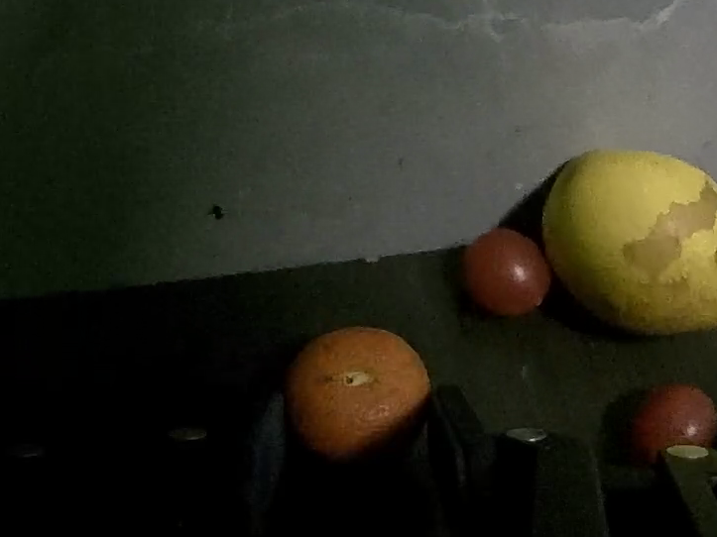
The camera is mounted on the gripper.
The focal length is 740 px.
1. Hey, how wide's the red fruit at <505, 266>?
2.3 cm
2. So how far away from us is the yellow fruit at <648, 244> in this picture?
17.4 cm
3. what depth is the red fruit at <505, 266> at
19.8 cm
4. What's the 3D distance the red fruit at <505, 266> to the yellow fruit at <648, 244>?
4.1 cm
